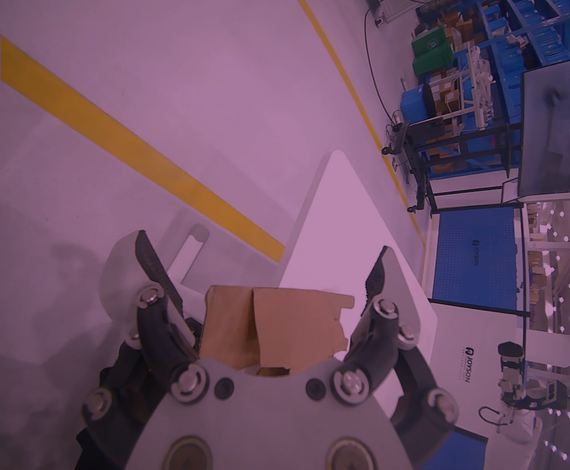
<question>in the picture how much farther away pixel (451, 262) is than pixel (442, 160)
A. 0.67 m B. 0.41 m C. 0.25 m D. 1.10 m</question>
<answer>A</answer>
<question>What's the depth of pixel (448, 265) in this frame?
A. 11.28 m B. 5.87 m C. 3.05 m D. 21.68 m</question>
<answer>C</answer>
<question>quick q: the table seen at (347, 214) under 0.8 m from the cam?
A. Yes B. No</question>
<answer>A</answer>
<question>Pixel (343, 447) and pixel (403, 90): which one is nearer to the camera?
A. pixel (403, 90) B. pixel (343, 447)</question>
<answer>B</answer>
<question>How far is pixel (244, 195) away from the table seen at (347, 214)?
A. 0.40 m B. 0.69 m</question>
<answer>B</answer>
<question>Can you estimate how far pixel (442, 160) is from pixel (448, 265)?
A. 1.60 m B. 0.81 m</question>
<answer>A</answer>
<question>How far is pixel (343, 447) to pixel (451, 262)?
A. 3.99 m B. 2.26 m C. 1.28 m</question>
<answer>A</answer>
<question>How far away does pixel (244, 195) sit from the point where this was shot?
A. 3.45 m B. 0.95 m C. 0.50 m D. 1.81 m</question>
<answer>B</answer>
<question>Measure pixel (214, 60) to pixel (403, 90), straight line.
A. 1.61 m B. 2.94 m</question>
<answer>B</answer>
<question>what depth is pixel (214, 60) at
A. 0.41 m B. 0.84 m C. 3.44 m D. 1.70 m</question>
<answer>B</answer>
